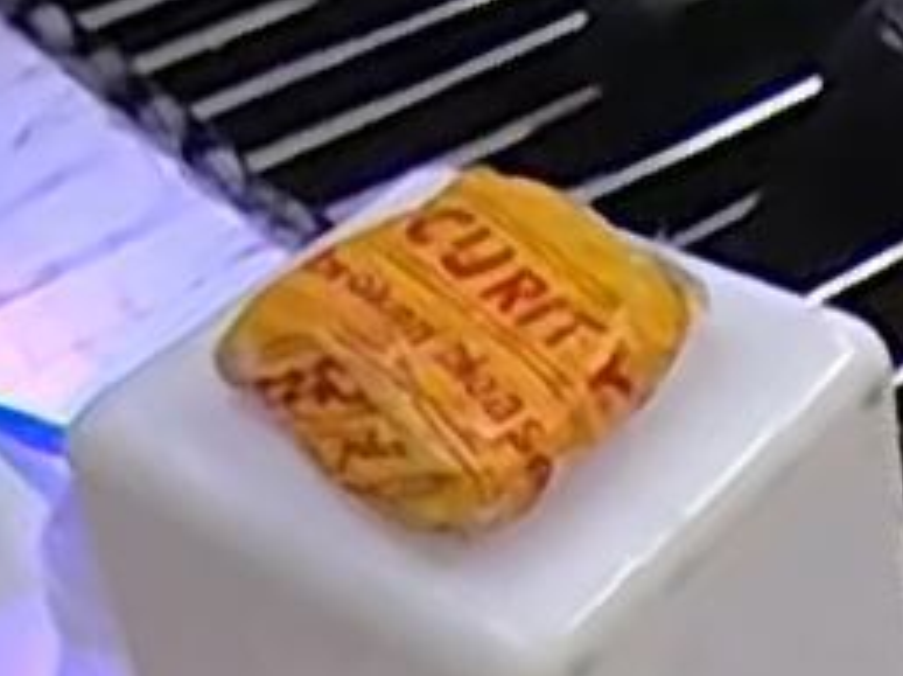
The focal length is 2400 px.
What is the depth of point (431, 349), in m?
0.505
